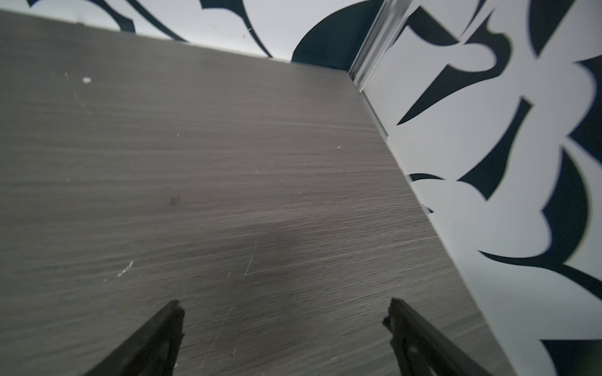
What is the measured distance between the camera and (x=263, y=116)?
11.42 inches

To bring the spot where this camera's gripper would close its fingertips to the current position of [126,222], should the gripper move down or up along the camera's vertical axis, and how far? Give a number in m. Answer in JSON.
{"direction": "up", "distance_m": 0.026}

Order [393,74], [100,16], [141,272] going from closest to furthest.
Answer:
[141,272]
[100,16]
[393,74]

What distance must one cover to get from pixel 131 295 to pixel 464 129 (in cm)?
41.6

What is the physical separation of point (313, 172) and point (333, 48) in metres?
0.30

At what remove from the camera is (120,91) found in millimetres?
241

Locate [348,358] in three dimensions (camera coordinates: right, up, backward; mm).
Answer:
(49, -126, -169)

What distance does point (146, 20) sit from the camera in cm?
32.7

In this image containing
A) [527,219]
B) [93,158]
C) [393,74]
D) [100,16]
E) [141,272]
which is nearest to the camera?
[141,272]

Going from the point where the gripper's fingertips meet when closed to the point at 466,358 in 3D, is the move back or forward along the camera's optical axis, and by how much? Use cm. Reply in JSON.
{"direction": "back", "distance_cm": 3.4}

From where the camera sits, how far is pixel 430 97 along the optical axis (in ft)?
1.11

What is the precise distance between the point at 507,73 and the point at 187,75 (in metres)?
0.40

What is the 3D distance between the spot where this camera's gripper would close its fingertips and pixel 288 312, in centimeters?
9.0

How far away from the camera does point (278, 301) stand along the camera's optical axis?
0.17 meters

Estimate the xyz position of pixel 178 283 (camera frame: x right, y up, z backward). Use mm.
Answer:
(-84, -67, -162)

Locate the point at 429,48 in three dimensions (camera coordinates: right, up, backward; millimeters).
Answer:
(227, 213, -337)

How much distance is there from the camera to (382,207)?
0.27 metres

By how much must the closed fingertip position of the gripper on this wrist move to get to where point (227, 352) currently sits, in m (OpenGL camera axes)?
(-0.042, -0.057, -0.055)

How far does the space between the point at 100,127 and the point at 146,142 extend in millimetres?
45

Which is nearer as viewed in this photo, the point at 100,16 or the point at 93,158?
the point at 93,158

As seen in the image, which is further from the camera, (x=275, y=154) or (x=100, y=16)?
(x=100, y=16)

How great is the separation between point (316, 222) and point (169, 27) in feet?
1.23

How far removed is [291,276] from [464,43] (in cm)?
37.2

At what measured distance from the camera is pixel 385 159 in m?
0.32

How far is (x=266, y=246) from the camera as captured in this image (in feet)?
0.65

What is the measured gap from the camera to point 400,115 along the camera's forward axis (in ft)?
1.29

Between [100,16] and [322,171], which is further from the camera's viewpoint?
[100,16]
